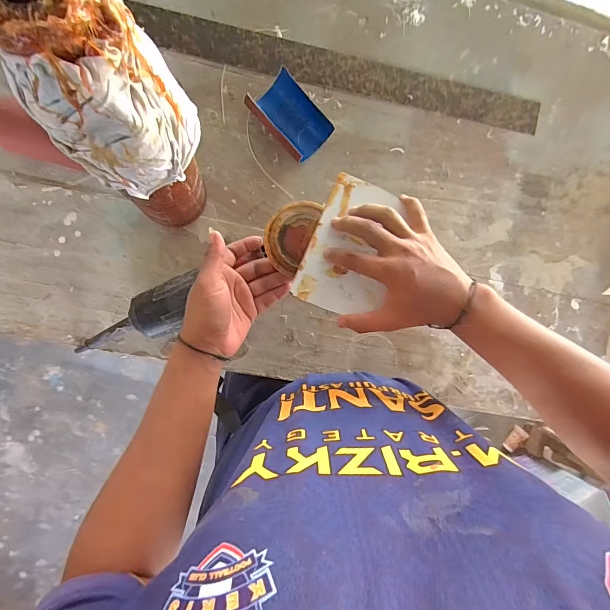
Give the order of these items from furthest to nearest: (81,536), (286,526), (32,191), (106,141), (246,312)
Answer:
(32,191) > (246,312) > (81,536) > (106,141) > (286,526)

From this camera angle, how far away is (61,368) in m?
1.17

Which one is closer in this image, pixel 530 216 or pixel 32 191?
pixel 32 191

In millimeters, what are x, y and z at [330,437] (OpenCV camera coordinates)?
(20, 105, 282)

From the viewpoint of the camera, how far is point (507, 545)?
178mm

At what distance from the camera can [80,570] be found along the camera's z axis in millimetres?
286

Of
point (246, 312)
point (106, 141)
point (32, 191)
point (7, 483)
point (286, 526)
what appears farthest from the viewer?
point (7, 483)

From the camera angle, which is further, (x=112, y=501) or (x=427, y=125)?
(x=427, y=125)

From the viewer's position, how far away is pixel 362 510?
0.21m

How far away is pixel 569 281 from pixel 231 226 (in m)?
0.52

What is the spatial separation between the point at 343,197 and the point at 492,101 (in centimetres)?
31.8

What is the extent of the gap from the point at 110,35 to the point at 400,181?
16.07 inches

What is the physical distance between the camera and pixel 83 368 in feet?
3.94

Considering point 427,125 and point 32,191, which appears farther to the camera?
point 427,125

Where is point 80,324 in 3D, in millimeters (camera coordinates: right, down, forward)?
(-288, 25, 455)

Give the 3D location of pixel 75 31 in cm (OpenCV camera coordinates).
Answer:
(-10.7, -12.7, 16.5)

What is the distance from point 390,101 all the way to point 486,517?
50.8 cm

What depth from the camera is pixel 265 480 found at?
0.24 m

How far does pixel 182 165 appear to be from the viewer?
0.32m

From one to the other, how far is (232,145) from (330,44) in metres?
0.20

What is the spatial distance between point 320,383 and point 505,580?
0.24 metres

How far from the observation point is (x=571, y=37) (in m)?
0.52

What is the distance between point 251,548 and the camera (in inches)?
7.26
